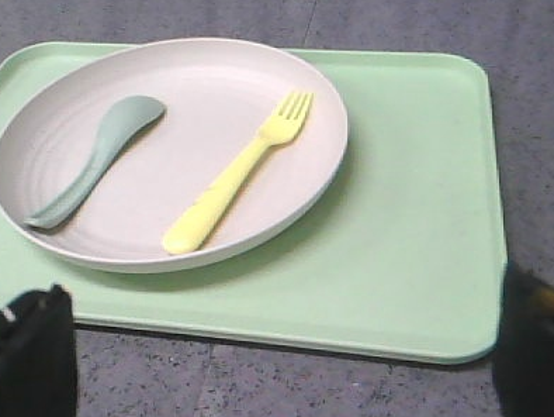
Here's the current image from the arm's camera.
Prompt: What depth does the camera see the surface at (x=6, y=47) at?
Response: 59.9cm or so.

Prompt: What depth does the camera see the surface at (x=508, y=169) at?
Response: 43.7cm or so.

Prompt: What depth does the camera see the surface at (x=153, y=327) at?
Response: 36.0cm or so.

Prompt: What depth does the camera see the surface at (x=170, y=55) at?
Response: 51.5cm or so.

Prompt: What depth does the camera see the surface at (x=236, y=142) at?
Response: 46.7cm or so.

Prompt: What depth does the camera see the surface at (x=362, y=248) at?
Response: 39.4cm or so.

